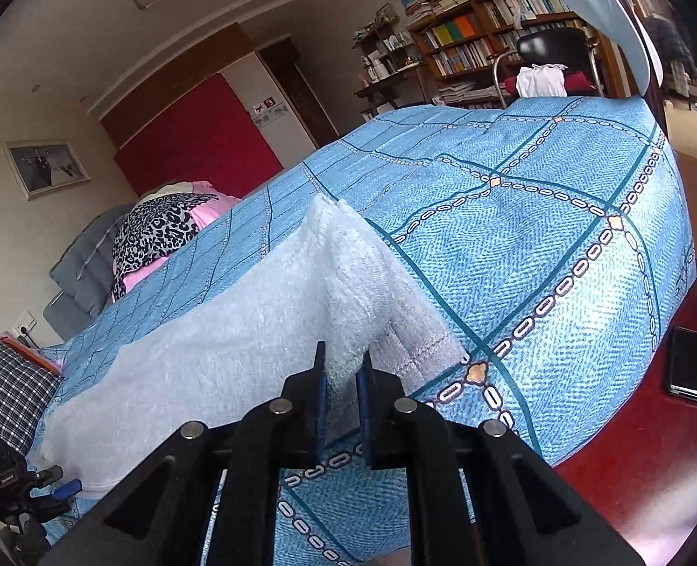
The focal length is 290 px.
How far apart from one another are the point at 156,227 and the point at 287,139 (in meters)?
3.09

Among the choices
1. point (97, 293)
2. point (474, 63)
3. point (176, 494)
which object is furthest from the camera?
point (474, 63)

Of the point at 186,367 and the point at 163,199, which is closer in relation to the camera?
the point at 186,367

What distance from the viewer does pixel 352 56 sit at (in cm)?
295.9

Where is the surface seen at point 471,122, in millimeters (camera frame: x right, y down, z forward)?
(205, -262, 390)

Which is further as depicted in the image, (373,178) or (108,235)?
(108,235)

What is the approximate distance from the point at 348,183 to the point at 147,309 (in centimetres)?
58.3

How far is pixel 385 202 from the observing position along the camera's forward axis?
0.30 m

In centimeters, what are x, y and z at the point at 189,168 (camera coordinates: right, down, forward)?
(-204.7, -148.5, 310.0)

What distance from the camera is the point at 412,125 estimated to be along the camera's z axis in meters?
0.58

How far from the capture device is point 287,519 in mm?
122

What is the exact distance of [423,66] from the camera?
200.7 centimetres

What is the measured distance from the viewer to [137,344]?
35.4 centimetres

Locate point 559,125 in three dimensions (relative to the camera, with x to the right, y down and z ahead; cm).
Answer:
(23.0, -16.7, 21.0)

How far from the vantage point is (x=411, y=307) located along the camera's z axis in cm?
15.0

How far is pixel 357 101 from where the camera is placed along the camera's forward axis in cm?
363.2

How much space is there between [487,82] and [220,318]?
2528 mm

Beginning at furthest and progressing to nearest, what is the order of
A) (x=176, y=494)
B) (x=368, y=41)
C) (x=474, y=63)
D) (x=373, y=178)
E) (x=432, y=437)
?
(x=368, y=41) → (x=474, y=63) → (x=373, y=178) → (x=432, y=437) → (x=176, y=494)

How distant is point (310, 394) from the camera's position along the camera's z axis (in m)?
0.09

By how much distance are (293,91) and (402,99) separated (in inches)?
105.06

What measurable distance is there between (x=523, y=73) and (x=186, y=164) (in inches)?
145.55

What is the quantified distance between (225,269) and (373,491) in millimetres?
455

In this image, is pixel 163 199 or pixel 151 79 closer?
pixel 163 199
